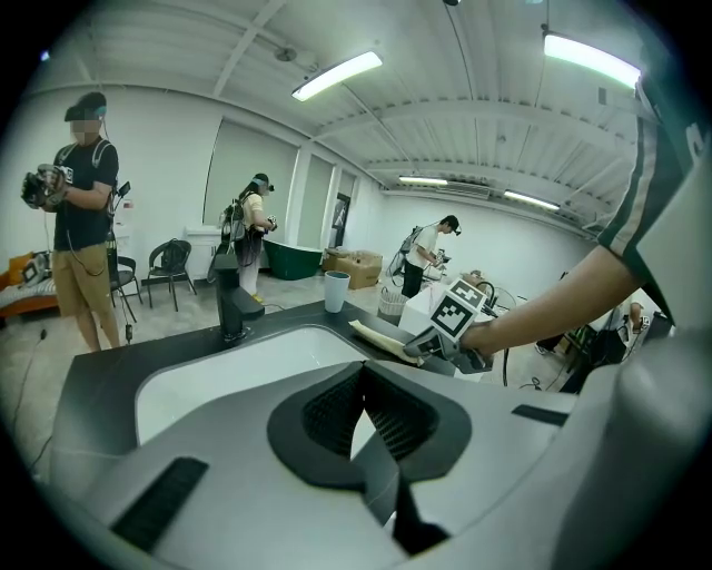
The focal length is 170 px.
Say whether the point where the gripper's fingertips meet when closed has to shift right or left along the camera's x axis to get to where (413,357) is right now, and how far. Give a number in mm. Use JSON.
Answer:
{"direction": "right", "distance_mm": 115}

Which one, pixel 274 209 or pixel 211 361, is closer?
pixel 211 361

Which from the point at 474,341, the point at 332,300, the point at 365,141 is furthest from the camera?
the point at 365,141

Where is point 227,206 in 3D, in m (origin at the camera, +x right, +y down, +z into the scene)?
(-2.171, -1.243, 2.209)

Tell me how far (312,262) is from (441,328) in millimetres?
3139

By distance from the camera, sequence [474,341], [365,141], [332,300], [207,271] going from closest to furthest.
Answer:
1. [474,341]
2. [332,300]
3. [207,271]
4. [365,141]

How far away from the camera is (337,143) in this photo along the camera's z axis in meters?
3.01

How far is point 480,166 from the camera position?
8.142ft

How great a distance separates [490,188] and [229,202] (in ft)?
16.93

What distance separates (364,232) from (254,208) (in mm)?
3827

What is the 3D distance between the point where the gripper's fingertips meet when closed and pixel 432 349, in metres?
0.25

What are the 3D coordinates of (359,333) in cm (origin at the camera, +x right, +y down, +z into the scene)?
(0.3, 14.4, 45.2)

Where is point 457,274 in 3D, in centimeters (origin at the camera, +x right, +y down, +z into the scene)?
(279.2, -20.4, 433.0)

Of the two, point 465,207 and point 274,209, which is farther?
point 465,207

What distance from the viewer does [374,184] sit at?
4.63 meters

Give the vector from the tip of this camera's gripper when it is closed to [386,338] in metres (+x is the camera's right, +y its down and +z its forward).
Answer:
(0.062, 0.092, 0.298)

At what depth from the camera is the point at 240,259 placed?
5.581 feet

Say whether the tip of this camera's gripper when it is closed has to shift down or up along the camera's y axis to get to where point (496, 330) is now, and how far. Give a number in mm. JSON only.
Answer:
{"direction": "down", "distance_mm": 26}

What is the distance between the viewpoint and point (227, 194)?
2.13 m

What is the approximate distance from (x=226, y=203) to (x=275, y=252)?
1188 millimetres

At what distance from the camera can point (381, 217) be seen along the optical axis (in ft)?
17.39

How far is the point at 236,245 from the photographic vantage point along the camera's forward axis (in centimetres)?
163.0

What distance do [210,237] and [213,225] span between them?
649 millimetres

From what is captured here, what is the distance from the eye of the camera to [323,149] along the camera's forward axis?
3135 millimetres

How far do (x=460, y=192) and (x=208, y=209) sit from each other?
5.25 metres

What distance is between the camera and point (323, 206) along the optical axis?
3.80m

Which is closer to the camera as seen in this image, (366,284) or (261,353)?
(261,353)
